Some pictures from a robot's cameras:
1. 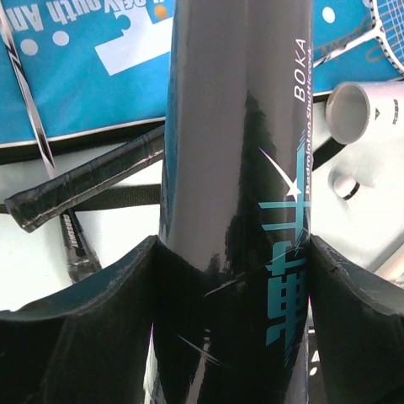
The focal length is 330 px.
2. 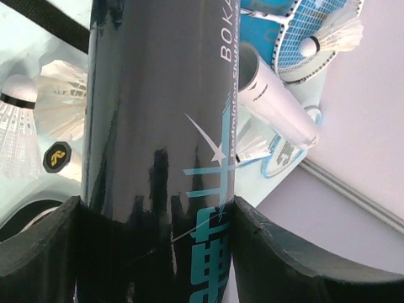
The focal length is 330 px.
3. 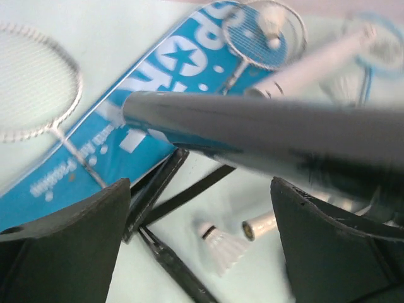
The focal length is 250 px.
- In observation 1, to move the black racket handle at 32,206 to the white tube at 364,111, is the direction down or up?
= up
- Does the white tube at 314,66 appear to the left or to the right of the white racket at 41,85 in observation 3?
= right
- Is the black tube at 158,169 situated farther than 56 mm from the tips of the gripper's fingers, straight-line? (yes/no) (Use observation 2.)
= No
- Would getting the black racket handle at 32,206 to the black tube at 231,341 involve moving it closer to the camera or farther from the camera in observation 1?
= closer
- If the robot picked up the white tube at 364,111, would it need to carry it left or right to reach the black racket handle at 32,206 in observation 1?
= left
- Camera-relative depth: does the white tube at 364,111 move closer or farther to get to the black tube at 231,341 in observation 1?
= closer
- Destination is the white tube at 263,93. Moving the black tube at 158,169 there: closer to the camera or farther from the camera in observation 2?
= farther
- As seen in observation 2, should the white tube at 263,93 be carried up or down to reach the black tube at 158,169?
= down
